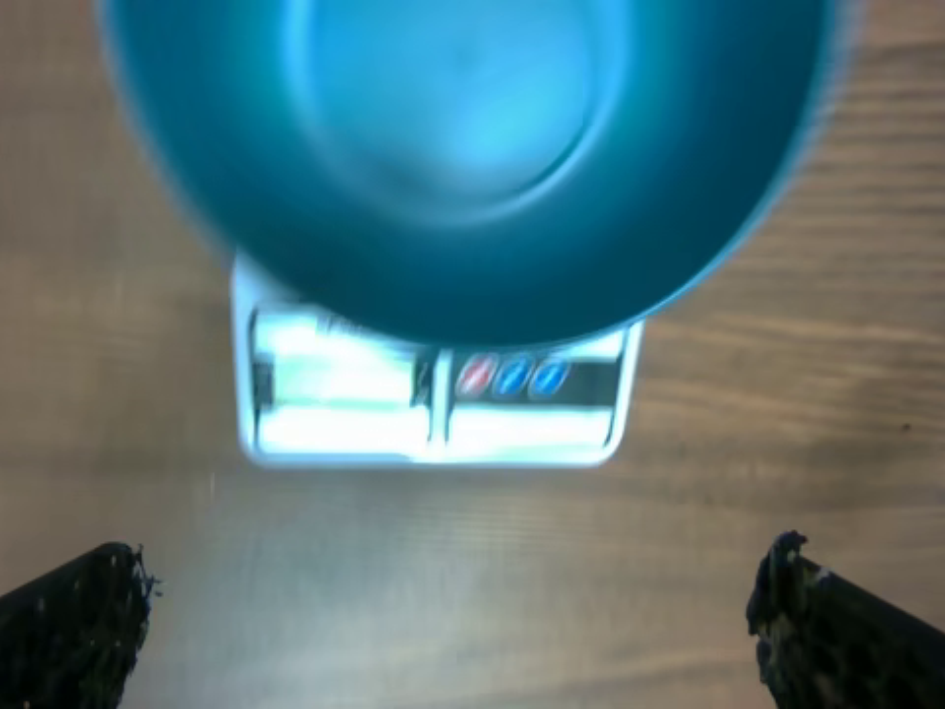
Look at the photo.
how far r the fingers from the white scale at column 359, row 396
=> approx. 6.1 inches
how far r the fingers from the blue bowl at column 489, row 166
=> approx. 6.1 inches
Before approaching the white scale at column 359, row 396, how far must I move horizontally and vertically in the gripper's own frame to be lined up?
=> left 1.5 inches; down 1.9 inches
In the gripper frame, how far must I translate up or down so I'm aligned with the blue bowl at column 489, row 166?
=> up 1.4 inches
